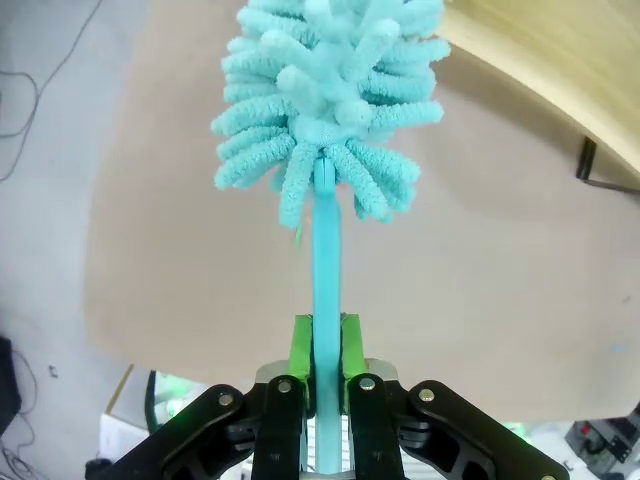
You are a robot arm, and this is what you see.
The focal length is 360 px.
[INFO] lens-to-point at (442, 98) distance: 37.3cm
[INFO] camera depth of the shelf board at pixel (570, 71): 22.0cm
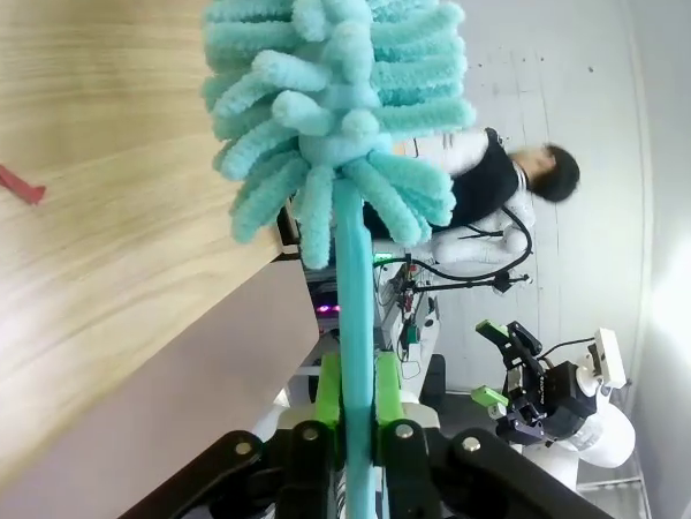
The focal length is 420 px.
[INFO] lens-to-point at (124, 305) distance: 15.0cm
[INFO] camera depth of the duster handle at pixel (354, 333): 11.6cm
